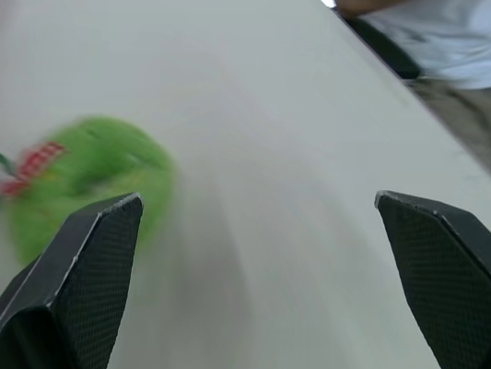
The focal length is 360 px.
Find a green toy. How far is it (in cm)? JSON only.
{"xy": [103, 158], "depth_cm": 14.4}
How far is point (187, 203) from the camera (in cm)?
14.3
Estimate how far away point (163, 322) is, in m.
0.104
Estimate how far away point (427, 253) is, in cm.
7.7
